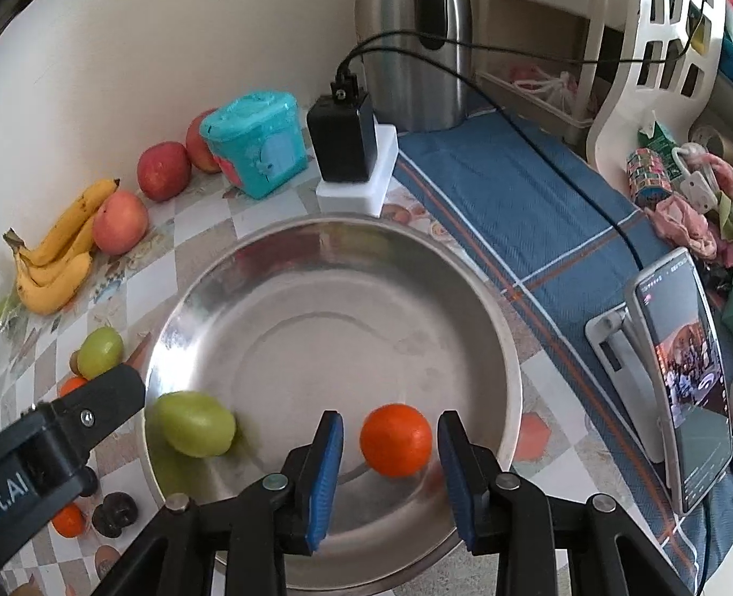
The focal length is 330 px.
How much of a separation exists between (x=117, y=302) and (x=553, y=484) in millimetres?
392

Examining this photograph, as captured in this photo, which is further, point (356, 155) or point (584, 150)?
point (584, 150)

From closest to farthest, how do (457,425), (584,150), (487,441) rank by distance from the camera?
(457,425) → (487,441) → (584,150)

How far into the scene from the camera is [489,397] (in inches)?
6.13

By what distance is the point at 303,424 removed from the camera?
0.599 feet

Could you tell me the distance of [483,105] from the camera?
0.364 metres

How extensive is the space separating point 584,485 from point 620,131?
382mm

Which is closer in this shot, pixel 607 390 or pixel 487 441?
pixel 487 441

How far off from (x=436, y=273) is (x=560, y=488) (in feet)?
0.491

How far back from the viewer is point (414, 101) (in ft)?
1.013

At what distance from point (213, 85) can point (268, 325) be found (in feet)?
1.166

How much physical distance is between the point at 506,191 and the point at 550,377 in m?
0.171

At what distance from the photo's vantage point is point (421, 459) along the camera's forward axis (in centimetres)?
14.1

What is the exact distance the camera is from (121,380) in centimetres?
9.6

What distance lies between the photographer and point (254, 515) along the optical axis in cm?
6.0

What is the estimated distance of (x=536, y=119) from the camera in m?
0.372

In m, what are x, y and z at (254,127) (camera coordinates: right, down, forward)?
(-0.095, -0.145, 0.238)

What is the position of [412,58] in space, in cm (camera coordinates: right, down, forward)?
(4.2, -25.2, 27.4)

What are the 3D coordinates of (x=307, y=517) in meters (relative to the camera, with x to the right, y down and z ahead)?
(-0.015, 0.051, 0.064)

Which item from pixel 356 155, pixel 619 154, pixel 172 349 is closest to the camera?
pixel 172 349

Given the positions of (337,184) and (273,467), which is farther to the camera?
(337,184)

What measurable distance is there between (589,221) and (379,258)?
0.193m

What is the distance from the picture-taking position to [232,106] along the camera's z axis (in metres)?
0.253
